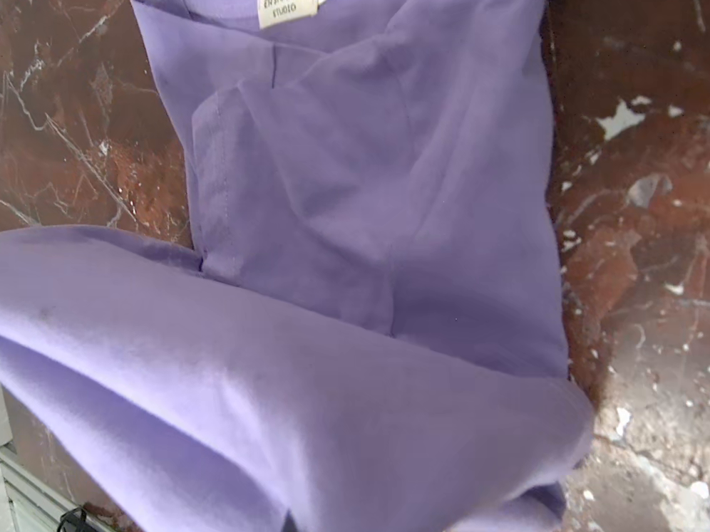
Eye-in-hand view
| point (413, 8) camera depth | 18 cm |
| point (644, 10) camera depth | 15 cm |
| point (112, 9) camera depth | 30 cm |
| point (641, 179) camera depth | 16 cm |
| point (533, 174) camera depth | 17 cm |
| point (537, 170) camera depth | 17 cm |
